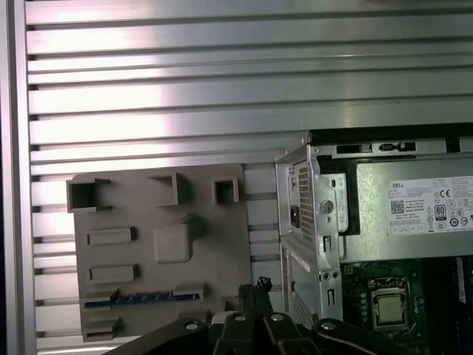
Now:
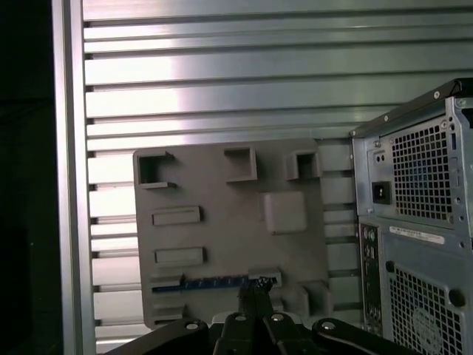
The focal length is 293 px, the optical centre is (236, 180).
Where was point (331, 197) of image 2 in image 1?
[257, 217]
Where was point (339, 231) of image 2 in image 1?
[265, 250]
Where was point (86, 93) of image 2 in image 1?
[30, 122]
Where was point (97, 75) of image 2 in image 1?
[40, 105]
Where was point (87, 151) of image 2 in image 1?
[31, 175]
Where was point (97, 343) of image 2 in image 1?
[38, 354]
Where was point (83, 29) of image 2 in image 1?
[28, 62]
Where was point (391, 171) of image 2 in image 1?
[299, 198]
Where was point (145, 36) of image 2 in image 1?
[85, 69]
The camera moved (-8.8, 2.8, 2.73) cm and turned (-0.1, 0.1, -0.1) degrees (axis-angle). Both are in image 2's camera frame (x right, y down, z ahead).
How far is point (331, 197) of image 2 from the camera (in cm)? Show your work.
In image 1: (257, 217)
Lens distortion: small
Without the rotation = (257, 217) rotated by (0.1, -0.1, 0.1) degrees = (256, 217)
Parallax in x = 256 - 331 = -75 px
Pixels from centre = 256 - 236 = 20 px
Depth = (focal length · move right - pixels from centre · move ahead) / parallax = (293 · (-8.8) - 20 · 2.73) / (-75) = (-2578.4 - 54.6) / (-75) = -2633 / (-75) = 35.1 cm
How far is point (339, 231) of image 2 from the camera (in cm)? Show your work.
In image 1: (265, 250)
Lens distortion: small
Without the rotation = (265, 250) rotated by (0.1, -0.1, 0.1) degrees = (264, 249)
Parallax in x = 264 - 339 = -75 px
Pixels from centre = 264 - 236 = 28 px
Depth = (focal length · move right - pixels from centre · move ahead) / parallax = (293 · (-8.8) - 28 · 2.73) / (-75) = (-2578.4 - 76.44) / (-75) = -2654.84 / (-75) = 35.4 cm
